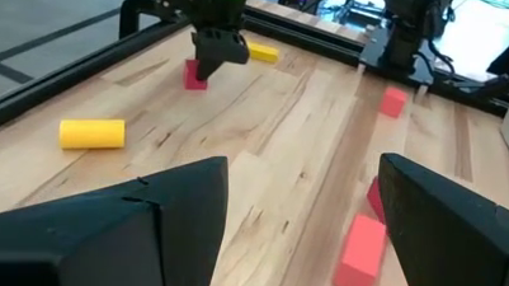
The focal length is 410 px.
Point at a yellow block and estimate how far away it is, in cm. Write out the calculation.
Location: (81, 134)
Edge pixels: (60, 134), (125, 134)
Size in pixels = 125 - 60 = 65 px
Actual size ~ 6.2 cm
Depth = focal length * actual size / size in pixels = 410 * 6.2 / 65 = 39.1 cm
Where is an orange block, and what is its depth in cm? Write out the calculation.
Location: (361, 256)
Edge pixels: (342, 250), (380, 262)
Size in pixels = sqrt((380 - 342)**2 + (262 - 250)**2) = 40 px
Actual size ~ 3.2 cm
Depth = focal length * actual size / size in pixels = 410 * 3.2 / 40 = 32.8 cm
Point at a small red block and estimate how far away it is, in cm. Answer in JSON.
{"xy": [194, 84], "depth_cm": 56.5}
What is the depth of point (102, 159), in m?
0.419
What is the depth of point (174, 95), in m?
0.541
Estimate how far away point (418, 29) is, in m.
0.672
